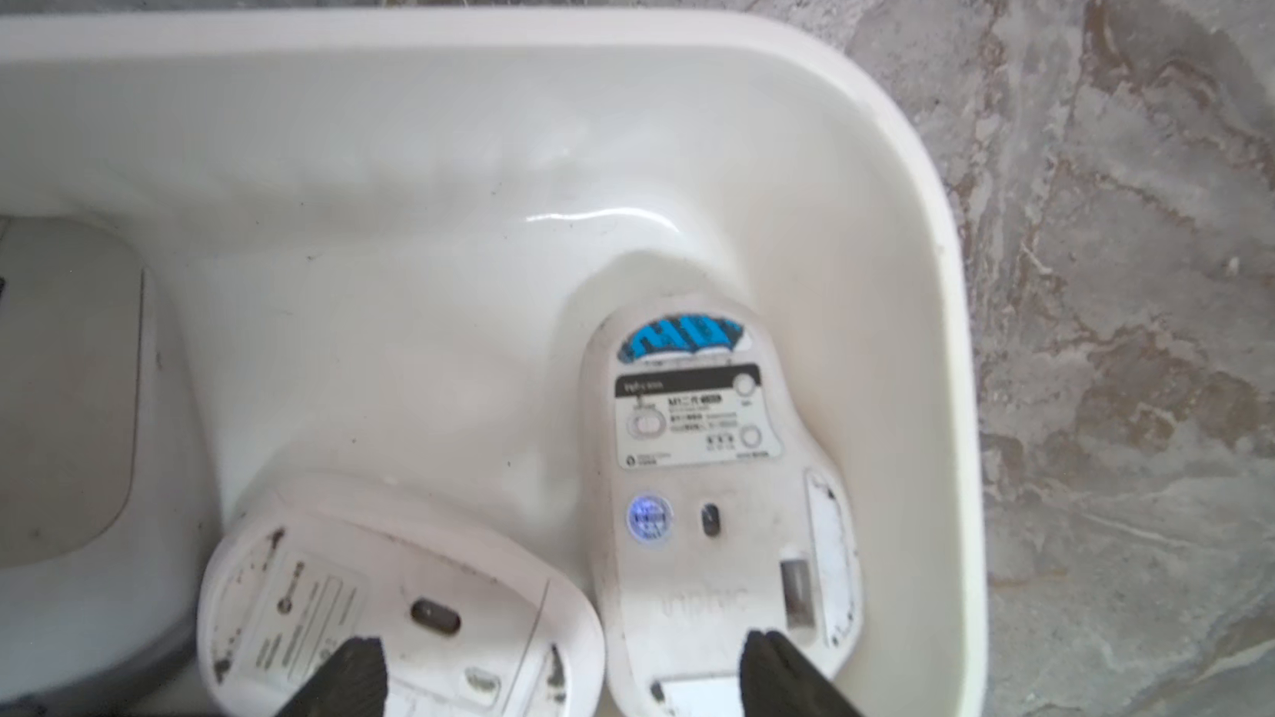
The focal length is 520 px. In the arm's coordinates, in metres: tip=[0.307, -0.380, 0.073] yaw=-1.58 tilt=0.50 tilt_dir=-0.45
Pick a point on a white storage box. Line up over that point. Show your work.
White storage box: at (956, 365)
Spot straight below the gripper: (537, 585)
Offset right in the image ≈ 0.075 m
Offset up in the image ≈ 0.049 m
Image right, in the arm's axes = (cos(yaw), sin(yaw)) = (cos(-1.58), sin(-1.58)) = (-0.009, -1.000)
Image up, in the arm's axes = (-sin(yaw), cos(yaw)) = (1.000, -0.009)
Move = offset right × image right + offset up × image up = 0.075 × (-0.009, -1.000) + 0.049 × (1.000, -0.009) = (0.048, -0.075) m
Goal = tip + move = (0.307, -0.380) + (0.048, -0.075) = (0.355, -0.455) m
Length of the move = √(0.048² + (-0.075)²) = 0.089 m
Lined up to begin with (within 0.02 m)? 0.089 ≥ 0.02, so no
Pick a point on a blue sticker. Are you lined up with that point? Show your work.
Blue sticker: at (649, 518)
Spot straight below the gripper: (537, 585)
Offset right in the image ≈ 0.028 m
Offset up in the image ≈ 0.012 m
Image right, in the arm's axes = (cos(yaw), sin(yaw)) = (cos(-1.58), sin(-1.58)) = (-0.009, -1.000)
Image up, in the arm's axes = (-sin(yaw), cos(yaw)) = (1.000, -0.009)
Move = offset right × image right + offset up × image up = 0.028 × (-0.009, -1.000) + 0.012 × (1.000, -0.009) = (0.012, -0.028) m
Goal = tip + move = (0.307, -0.380) + (0.012, -0.028) = (0.319, -0.408) m
Length of the move = √(0.012² + (-0.028)²) = 0.030 m
Lined up (within 0.02 m)? 0.030 ≥ 0.02, so no
